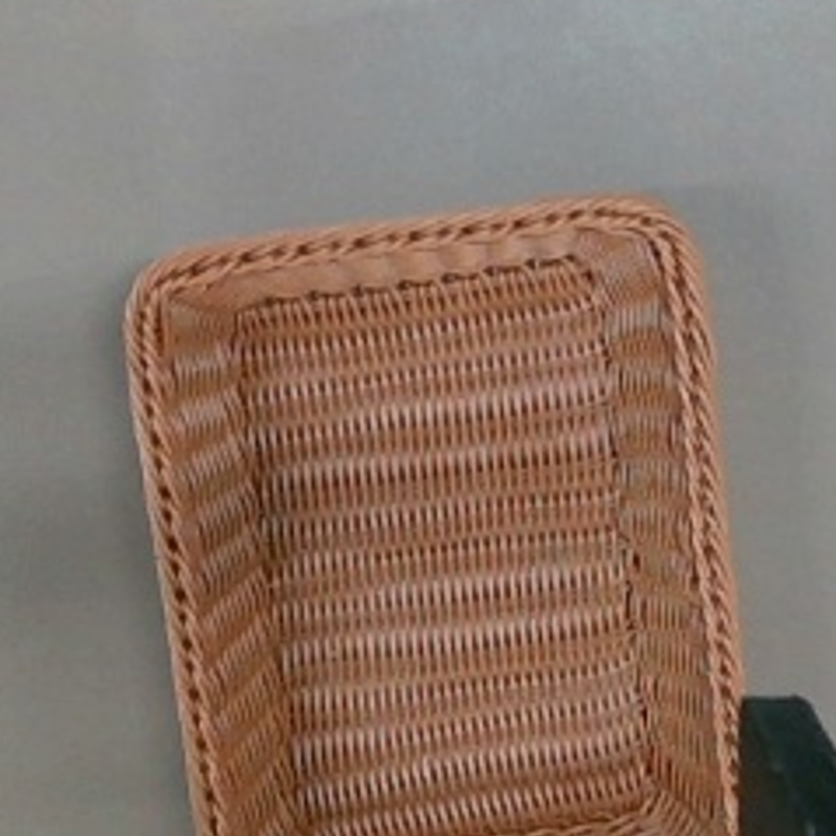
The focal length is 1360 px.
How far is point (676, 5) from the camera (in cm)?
61.3
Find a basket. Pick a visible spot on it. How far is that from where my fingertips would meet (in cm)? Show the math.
Where the fingertips would meet: pixel (343, 725), depth: about 16.4 cm
Basket: pixel (428, 438), depth: about 63.4 cm
Ahead = object depth - fingertip depth = 63.4 - 16.4 = 47.0 cm
Right of the fingertips: about 0.9 cm
Down from the fingertips: about 3.7 cm
Straight-line distance = sqrt(ahead^2 + right^2 + down^2) = sqrt(47.0^2 + 0.9^2 + 3.7^2) = 47.2 cm
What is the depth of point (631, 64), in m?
0.62
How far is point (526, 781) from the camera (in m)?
0.65
